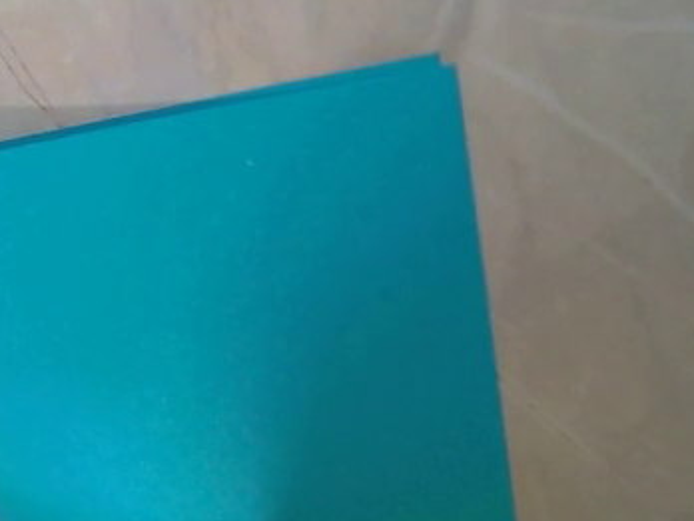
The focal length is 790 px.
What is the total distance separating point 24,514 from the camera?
0.119 m

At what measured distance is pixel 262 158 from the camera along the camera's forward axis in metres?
0.067

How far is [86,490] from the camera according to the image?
10.5 cm

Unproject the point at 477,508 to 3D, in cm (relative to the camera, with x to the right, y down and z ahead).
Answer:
(1.1, 2.2, 6.9)

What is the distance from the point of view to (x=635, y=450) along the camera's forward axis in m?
0.059

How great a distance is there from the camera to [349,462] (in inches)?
2.96

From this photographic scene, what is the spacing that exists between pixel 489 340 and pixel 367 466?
0.020 meters

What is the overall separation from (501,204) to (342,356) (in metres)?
0.021

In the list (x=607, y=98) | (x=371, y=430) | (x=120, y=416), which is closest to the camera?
(x=607, y=98)

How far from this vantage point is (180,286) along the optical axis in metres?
0.078

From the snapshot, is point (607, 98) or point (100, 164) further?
point (100, 164)

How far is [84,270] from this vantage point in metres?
0.086

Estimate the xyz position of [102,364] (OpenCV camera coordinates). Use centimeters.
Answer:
(-2.9, 1.2, 9.1)

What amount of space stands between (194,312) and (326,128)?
26mm

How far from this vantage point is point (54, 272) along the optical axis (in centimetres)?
8.9

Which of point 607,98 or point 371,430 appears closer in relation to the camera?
point 607,98

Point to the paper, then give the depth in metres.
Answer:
(212,354), 0.080 metres
